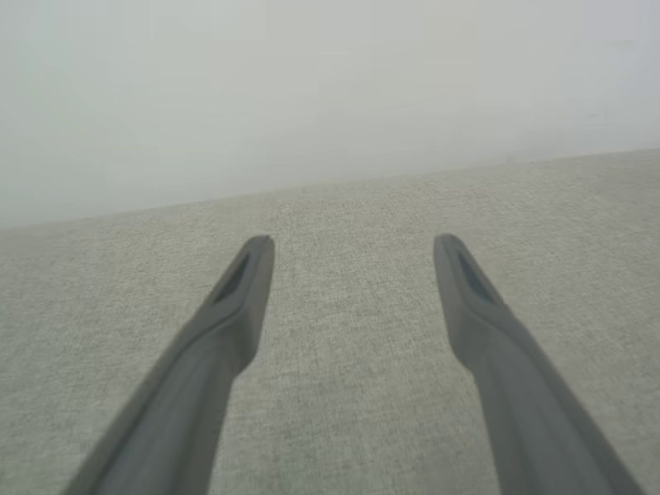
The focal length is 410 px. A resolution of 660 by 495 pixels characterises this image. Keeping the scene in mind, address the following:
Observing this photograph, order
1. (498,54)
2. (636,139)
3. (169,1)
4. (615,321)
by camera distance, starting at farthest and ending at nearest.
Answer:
(636,139) > (498,54) > (169,1) > (615,321)

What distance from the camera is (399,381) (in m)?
0.171

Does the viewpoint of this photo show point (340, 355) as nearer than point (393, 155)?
Yes

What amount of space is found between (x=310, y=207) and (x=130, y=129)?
0.952 feet

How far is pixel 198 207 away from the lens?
0.329m

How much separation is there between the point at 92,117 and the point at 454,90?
1.410 ft

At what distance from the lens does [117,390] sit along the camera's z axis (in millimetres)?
182

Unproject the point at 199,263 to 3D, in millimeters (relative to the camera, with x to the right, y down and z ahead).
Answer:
(-79, 9, 257)

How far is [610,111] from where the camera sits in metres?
0.541

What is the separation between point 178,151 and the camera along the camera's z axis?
49.8 cm

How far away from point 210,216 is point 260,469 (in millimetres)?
201

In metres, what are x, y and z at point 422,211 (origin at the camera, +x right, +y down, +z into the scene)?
(0.067, -0.026, 0.289)

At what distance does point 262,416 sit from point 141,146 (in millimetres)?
421

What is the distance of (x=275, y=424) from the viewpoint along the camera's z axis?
6.36 inches

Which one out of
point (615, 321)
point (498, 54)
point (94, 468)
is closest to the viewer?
point (94, 468)

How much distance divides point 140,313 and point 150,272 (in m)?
0.039

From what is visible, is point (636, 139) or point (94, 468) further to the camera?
point (636, 139)

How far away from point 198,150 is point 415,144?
0.275 metres

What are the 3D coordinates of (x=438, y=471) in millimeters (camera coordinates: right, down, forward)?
(37, 77, 140)

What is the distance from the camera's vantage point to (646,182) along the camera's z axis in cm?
29.7

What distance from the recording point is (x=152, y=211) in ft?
1.082

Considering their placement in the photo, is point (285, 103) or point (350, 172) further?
point (350, 172)

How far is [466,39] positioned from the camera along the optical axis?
460 mm
